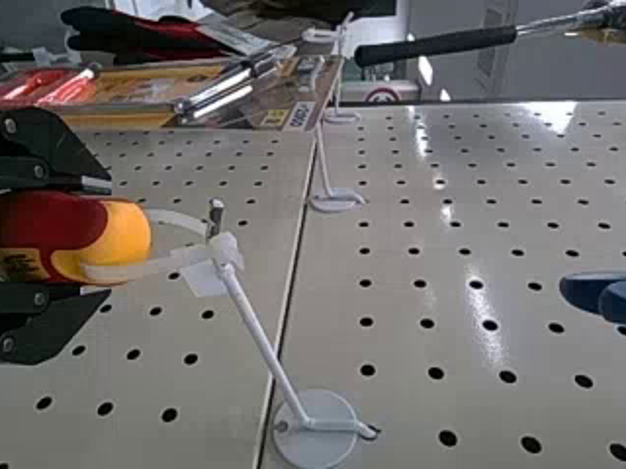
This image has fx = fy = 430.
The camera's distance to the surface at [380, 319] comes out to 0.212 meters.
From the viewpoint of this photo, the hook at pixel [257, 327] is 0.140 meters away.
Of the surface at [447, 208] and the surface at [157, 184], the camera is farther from the surface at [157, 184].
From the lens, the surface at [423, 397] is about 0.175 meters away.
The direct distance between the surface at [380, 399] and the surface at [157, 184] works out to 0.252 meters.
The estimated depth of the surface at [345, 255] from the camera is 0.257 meters.
